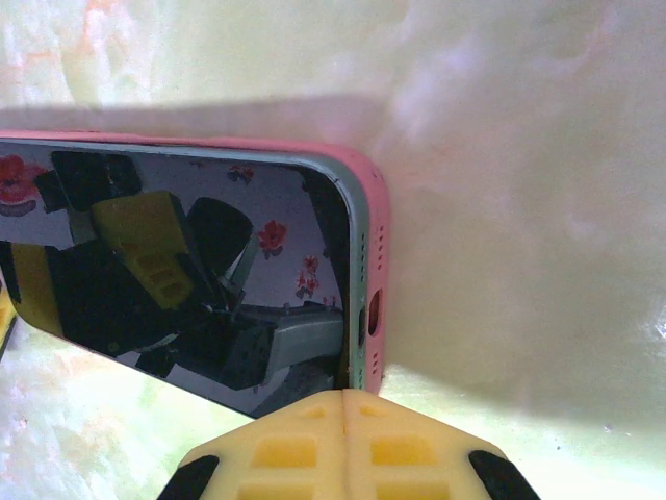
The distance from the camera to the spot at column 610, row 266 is eight centimetres.
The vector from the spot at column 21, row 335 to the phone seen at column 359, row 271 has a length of nineteen centimetres.
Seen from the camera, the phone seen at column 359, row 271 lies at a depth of eight centimetres.
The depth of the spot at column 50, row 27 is twelve centimetres.
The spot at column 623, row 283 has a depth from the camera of eight centimetres.
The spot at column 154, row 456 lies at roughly seventeen centimetres from the camera.
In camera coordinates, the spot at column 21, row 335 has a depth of nineteen centimetres.
